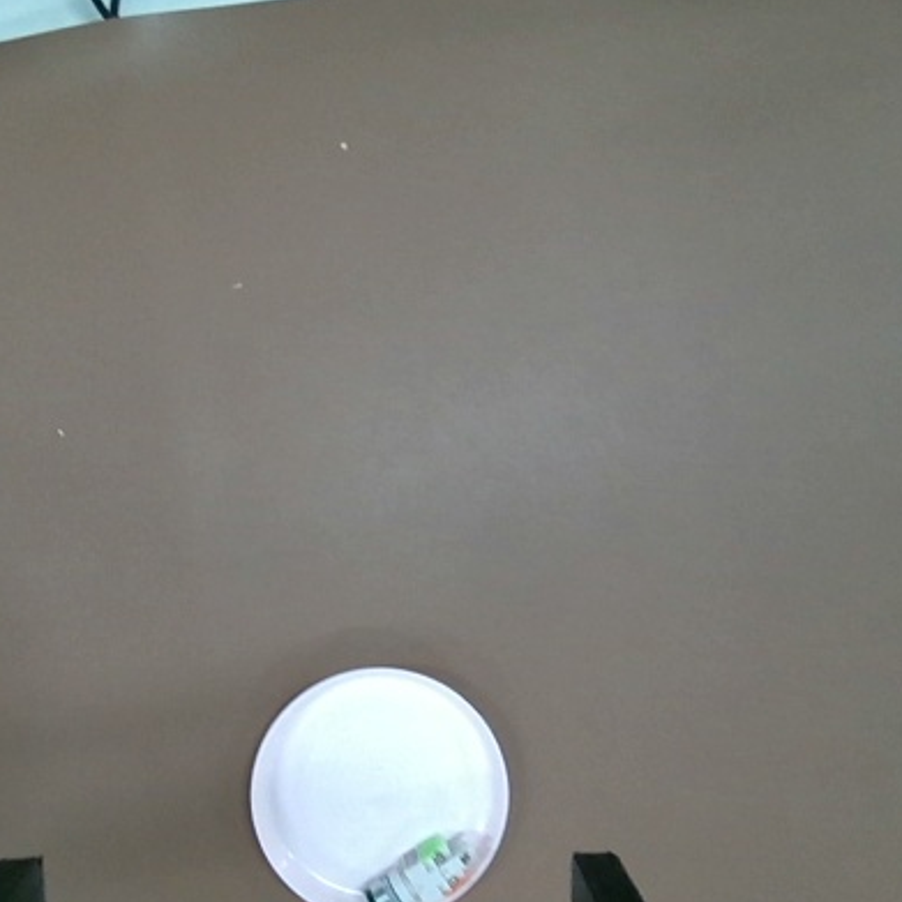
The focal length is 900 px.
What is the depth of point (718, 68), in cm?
65.3
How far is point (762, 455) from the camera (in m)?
0.66
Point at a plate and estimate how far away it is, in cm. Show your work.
Pixel: (351, 776)
Endpoints: (250, 795), (508, 795)
Span in the image = 508 − 250 = 258 px
Physical span ≈ 18.7 cm
Distance = focal length × physical span ÷ span in the image = 900 × 18.7 ÷ 258 = 65.2 cm
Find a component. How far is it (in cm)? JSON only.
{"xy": [427, 870], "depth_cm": 63.3}
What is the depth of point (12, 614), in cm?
65.2
